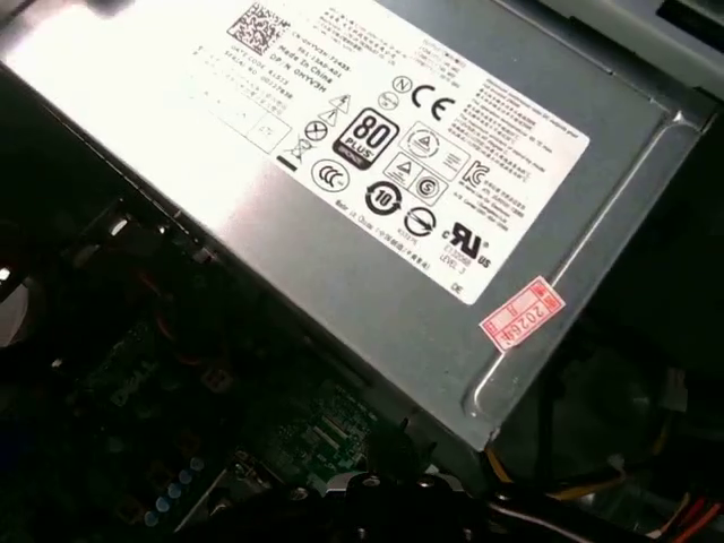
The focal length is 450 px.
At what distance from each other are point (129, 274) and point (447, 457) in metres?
0.171

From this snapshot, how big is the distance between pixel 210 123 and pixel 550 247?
0.070 m

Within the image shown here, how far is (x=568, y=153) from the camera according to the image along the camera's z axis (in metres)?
0.087

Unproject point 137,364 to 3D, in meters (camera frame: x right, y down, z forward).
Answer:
(-0.110, 0.043, 0.218)

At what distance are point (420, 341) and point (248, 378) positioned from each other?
0.157 metres

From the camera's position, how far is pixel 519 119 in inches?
3.49

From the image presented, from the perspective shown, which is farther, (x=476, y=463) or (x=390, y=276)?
(x=476, y=463)

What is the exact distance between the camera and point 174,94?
91 mm

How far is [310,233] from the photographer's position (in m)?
0.084

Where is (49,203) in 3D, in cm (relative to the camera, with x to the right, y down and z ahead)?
(-11.9, -2.8, 16.8)

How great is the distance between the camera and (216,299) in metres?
0.227

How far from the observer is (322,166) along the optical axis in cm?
8.7

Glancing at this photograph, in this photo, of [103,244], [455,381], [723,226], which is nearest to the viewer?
[455,381]

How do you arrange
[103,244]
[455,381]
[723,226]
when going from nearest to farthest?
[455,381] < [723,226] < [103,244]

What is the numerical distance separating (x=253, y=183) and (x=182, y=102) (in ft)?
0.079

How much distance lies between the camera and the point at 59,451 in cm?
20.9

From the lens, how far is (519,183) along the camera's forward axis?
86 mm

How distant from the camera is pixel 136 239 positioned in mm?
207

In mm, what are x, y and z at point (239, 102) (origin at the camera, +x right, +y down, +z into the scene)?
(-25, -36, 90)

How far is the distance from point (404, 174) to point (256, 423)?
16.5 cm

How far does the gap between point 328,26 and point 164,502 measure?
202 millimetres

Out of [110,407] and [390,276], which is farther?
[110,407]

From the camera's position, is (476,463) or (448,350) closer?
(448,350)
